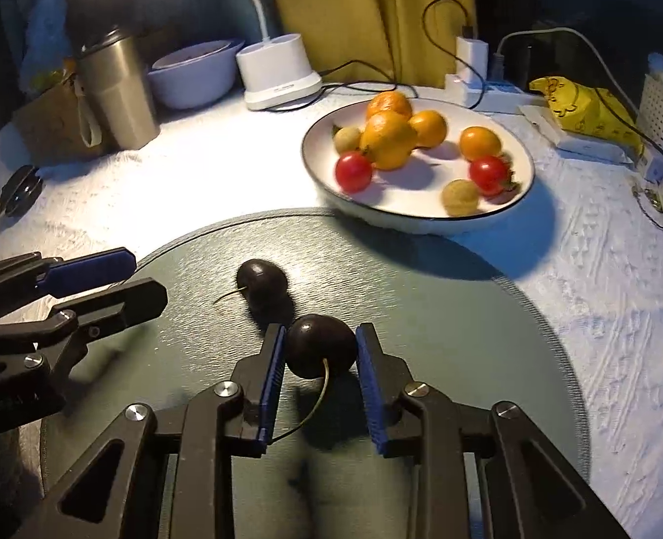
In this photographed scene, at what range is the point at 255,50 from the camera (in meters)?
0.33

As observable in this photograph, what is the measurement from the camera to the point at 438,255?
0.562ft

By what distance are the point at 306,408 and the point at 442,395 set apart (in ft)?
0.23

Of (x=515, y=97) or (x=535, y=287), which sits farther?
(x=515, y=97)

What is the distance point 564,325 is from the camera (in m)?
0.13

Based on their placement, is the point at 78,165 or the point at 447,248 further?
the point at 78,165

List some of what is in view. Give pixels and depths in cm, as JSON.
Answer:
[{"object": "dark green round mat", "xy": [423, 305], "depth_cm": 15.2}, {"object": "white plate", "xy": [314, 147], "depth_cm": 22.4}]

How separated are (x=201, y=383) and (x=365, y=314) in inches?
3.59

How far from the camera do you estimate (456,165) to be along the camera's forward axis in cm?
21.8

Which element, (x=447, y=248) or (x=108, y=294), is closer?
(x=108, y=294)

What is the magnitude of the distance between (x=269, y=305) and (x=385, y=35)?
1.225 feet

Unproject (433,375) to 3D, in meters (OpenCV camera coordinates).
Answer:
(0.047, 0.049, 0.129)

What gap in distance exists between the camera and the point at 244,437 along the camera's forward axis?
0.07 metres

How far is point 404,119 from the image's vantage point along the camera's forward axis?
19.1 cm

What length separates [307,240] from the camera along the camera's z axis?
188mm

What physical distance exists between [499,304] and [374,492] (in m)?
0.11

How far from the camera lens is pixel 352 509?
95 mm

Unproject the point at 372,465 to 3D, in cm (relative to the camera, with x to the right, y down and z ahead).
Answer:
(1.8, 8.2, 10.7)
